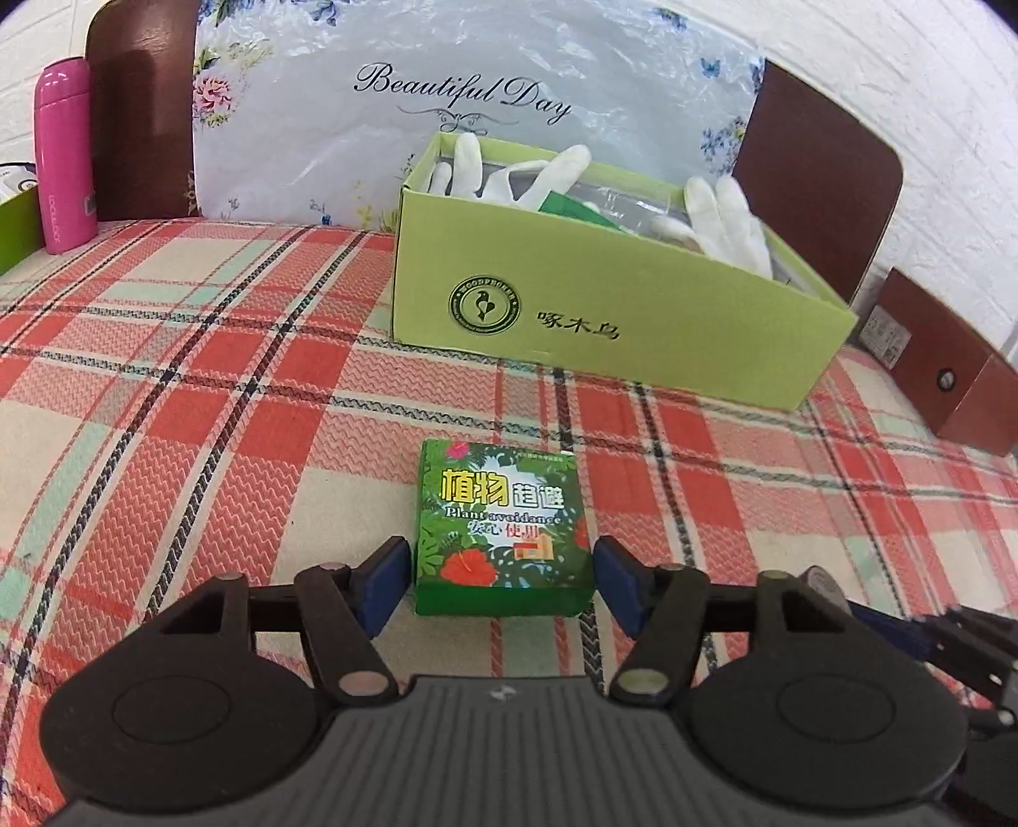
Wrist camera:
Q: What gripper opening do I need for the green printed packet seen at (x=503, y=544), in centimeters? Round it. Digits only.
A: 5
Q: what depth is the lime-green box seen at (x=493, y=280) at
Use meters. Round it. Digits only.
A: 0.22
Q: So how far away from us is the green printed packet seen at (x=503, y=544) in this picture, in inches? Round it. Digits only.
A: 5
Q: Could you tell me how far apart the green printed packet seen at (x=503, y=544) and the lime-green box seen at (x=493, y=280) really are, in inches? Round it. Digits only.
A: 5
